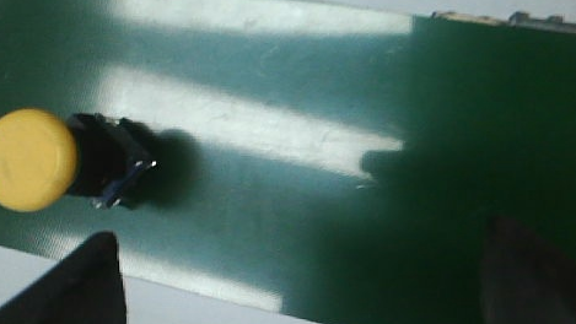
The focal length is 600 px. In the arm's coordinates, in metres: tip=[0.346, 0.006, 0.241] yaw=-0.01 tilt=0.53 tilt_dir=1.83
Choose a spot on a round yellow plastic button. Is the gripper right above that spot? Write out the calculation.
Round yellow plastic button: pixel (27, 157)
Going straight down, the gripper lands at: (363, 231)
Offset right in the picture ≈ -0.109 m
Offset up in the picture ≈ 0.031 m
Picture right, in the arm's axes = (cos(yaw), sin(yaw)) = (cos(-0.01), sin(-0.01)) = (1.000, -0.010)
Picture up, in the arm's axes = (-sin(yaw), cos(yaw)) = (0.010, 1.000)
Move = offset right * picture right + offset up * picture up = -0.109 * (1.000, -0.010) + 0.031 * (0.010, 1.000) = (-0.109, 0.032) m
Goal = tip + move = (0.346, 0.006) + (-0.109, 0.032) = (0.237, 0.038) m
Distance to move = sqrt((-0.109)^2 + 0.032^2) = 0.114 m
Lined up (within 0.02 m)? 0.114 >= 0.02, so no
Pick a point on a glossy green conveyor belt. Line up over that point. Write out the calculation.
Glossy green conveyor belt: pixel (342, 146)
Going straight down, the gripper lands at: (363, 231)
Offset right in the picture ≈ -0.007 m
Offset up in the picture ≈ 0.038 m
Picture right, in the arm's axes = (cos(yaw), sin(yaw)) = (cos(-0.01), sin(-0.01)) = (1.000, -0.010)
Picture up, in the arm's axes = (-sin(yaw), cos(yaw)) = (0.010, 1.000)
Move = offset right * picture right + offset up * picture up = -0.007 * (1.000, -0.010) + 0.038 * (0.010, 1.000) = (-0.007, 0.038) m
Goal = tip + move = (0.346, 0.006) + (-0.007, 0.038) = (0.339, 0.044) m
Distance to move = sqrt((-0.007)^2 + 0.038^2) = 0.039 m
Lined up already (within 0.02 m)? 0.039 >= 0.02, so no
